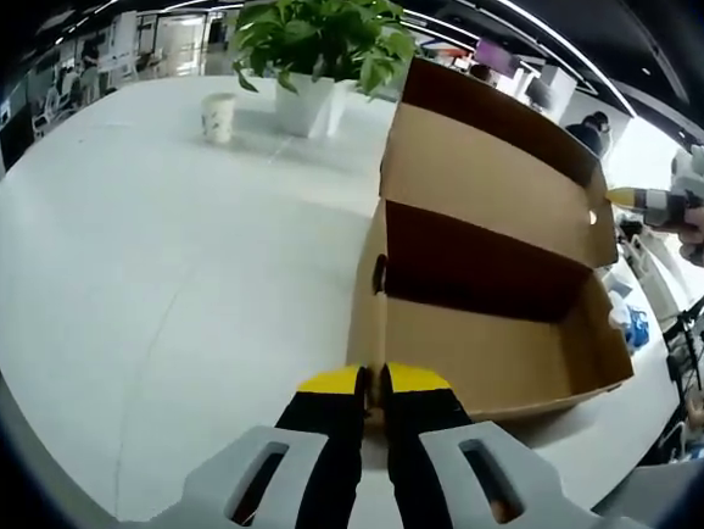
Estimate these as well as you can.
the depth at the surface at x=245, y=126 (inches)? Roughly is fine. Estimated at 18 in.
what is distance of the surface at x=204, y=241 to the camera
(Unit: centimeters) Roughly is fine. 24 cm, roughly.
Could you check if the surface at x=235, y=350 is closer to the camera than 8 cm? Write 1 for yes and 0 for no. 0
